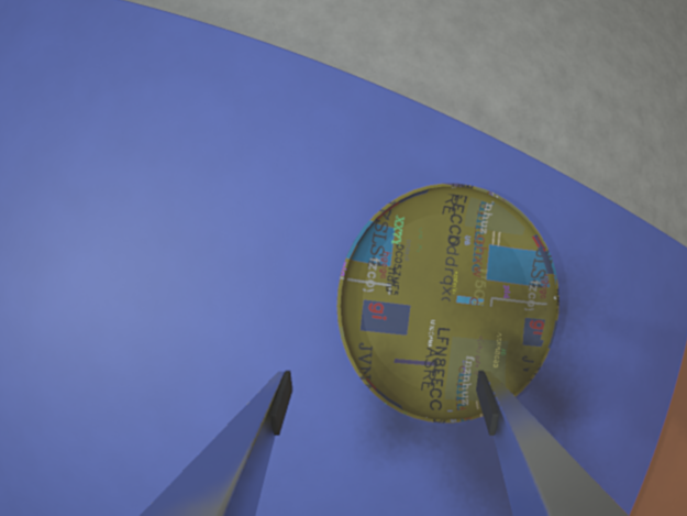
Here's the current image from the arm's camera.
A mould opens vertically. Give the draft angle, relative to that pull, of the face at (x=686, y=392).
0 deg
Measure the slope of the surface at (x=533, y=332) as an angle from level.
26 deg
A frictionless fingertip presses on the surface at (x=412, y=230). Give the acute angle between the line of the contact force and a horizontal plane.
90 deg
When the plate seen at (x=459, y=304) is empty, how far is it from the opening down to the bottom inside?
15 millimetres
